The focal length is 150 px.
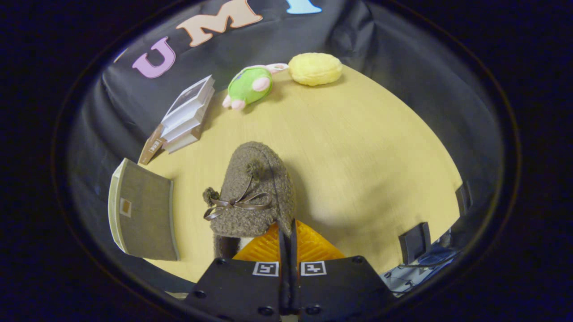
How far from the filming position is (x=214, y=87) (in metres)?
0.615

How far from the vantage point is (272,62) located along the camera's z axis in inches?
21.82

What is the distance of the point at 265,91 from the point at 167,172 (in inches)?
16.63

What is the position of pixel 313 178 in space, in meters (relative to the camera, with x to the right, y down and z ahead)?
(0.041, 0.024, 0.249)

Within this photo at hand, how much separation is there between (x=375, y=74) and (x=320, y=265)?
97.5 centimetres

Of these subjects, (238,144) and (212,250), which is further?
(238,144)

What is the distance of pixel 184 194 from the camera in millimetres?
298

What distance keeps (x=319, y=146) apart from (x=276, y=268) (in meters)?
0.251

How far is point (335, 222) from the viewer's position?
20.2 centimetres

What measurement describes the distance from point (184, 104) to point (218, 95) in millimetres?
231

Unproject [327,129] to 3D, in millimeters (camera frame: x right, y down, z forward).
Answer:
(79, -91, 294)

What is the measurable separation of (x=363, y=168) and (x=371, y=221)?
0.106 meters

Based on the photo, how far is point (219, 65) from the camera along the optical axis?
50.4cm

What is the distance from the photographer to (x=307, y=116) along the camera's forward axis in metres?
0.320

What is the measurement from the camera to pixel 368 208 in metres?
0.201

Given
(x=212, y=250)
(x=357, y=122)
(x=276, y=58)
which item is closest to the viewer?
(x=212, y=250)

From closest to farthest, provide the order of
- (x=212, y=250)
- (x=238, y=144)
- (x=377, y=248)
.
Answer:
(x=377, y=248) → (x=212, y=250) → (x=238, y=144)

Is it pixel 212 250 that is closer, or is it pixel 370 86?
pixel 212 250

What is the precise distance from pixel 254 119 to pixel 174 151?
12.39 inches

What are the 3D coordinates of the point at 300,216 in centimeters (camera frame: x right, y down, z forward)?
(1.7, 9.0, 22.0)

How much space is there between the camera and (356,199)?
0.214m

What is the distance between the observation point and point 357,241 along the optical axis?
177mm

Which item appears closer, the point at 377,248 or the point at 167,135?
the point at 377,248
